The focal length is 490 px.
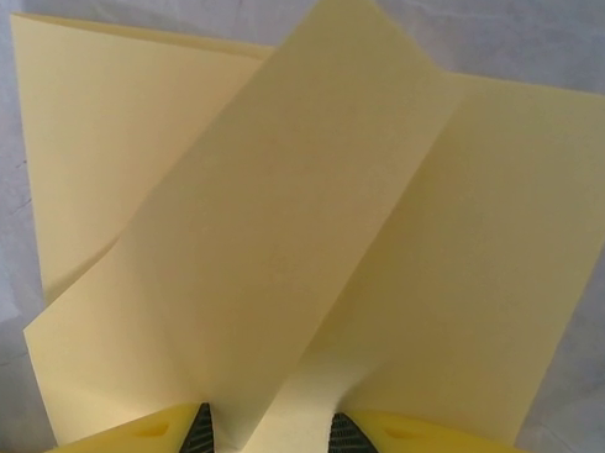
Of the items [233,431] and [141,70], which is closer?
[141,70]

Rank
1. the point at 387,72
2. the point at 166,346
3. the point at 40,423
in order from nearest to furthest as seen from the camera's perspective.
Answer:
the point at 387,72 < the point at 166,346 < the point at 40,423

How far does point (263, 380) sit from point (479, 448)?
0.121 ft

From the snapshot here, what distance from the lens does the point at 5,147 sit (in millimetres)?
88

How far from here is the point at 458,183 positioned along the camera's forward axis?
0.066 metres

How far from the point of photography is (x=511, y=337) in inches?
2.85

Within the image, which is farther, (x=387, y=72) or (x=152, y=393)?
(x=152, y=393)

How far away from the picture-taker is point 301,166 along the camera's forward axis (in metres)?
0.071

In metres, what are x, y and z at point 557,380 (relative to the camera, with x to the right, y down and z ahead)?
(0.038, 0.023, 0.073)

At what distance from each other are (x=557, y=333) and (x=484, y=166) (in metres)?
0.027

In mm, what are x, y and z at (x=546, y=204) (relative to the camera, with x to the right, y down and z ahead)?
(31, -3, 65)

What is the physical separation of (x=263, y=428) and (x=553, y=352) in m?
0.053

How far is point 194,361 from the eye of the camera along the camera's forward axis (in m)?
0.089

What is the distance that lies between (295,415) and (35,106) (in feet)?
0.238

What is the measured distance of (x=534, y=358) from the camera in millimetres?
73

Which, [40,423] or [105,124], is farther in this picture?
[40,423]

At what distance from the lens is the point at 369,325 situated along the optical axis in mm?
77

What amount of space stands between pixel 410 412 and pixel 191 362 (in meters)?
0.040

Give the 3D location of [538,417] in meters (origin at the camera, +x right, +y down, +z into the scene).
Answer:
(0.037, 0.030, 0.076)

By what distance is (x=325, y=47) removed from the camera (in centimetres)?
6.5

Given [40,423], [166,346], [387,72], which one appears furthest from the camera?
[40,423]

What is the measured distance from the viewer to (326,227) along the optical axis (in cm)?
7.3

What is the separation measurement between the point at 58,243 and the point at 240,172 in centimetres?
4.3
